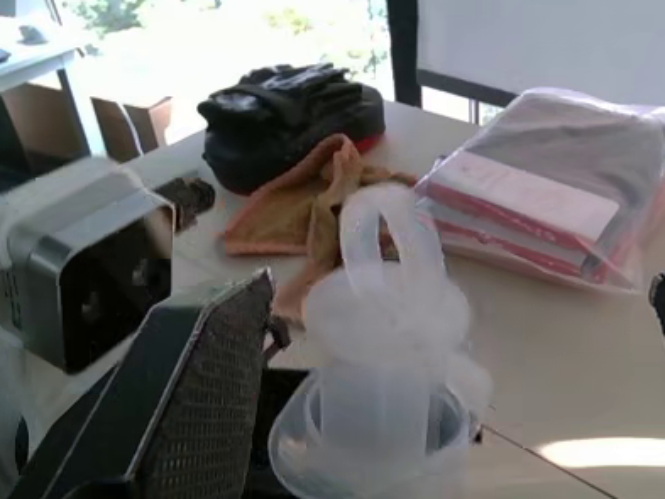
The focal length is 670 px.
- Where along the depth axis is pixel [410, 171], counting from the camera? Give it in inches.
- Relative to the camera, pixel [410, 171] sits at a depth of 29.4 in.
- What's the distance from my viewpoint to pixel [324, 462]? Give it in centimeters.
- Pixel [324, 462] lies at roughly 15.1 cm from the camera.
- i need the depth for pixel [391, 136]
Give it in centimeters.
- The range from the camera to pixel [391, 136] is 82.9 cm.
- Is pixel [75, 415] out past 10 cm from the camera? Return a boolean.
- false
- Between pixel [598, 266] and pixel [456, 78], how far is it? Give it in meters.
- The straight-line distance between pixel [456, 78] and pixel [598, 266] is 0.741 m.
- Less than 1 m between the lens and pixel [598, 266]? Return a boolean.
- true
